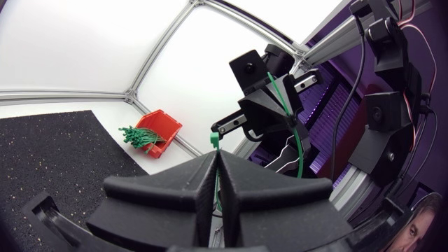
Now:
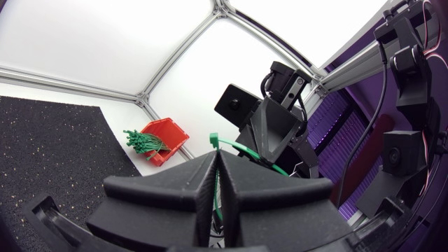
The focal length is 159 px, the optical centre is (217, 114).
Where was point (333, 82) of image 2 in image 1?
[316, 56]
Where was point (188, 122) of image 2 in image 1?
[179, 111]
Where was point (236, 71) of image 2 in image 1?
[219, 54]
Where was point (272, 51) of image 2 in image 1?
[252, 32]
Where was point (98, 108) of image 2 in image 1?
[90, 111]
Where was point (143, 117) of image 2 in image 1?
[135, 113]
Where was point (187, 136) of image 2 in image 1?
[180, 125]
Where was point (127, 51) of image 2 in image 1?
[111, 51]
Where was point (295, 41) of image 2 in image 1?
[274, 20]
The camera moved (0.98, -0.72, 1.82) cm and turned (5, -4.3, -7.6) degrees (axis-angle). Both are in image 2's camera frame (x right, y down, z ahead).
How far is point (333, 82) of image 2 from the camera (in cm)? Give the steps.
In image 1: (316, 56)
Lens distortion: too large to triangulate
Depth ≈ 54.1 cm
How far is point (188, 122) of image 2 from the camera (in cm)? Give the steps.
In image 1: (179, 111)
Lens distortion: small
Corrected for the turn = (179, 111) rotated by (-5, 4.3, 7.6) degrees = (191, 121)
Shift in x = 191 - 188 = 3 px, too small to triangulate
Depth ≈ 85.5 cm
